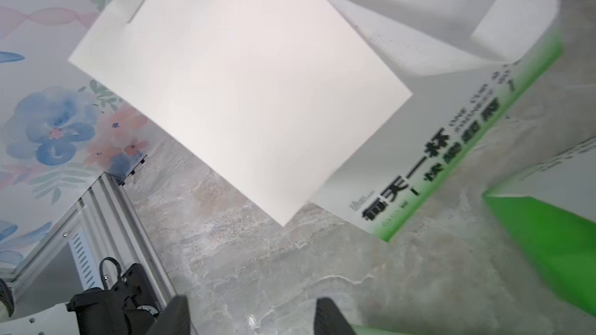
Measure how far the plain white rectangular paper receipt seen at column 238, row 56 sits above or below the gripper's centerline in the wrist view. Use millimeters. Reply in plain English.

To line the gripper up with the plain white rectangular paper receipt seen at column 238, row 56 in its own frame, it must move 57 millimetres up.

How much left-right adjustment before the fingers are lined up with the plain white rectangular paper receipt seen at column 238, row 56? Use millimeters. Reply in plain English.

Taken left-right from the claw, the plain white rectangular paper receipt seen at column 238, row 56 is located 11 millimetres to the left.

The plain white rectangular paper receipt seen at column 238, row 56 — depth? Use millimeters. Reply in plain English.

From the lens, the plain white rectangular paper receipt seen at column 238, row 56 is about 143 millimetres away.

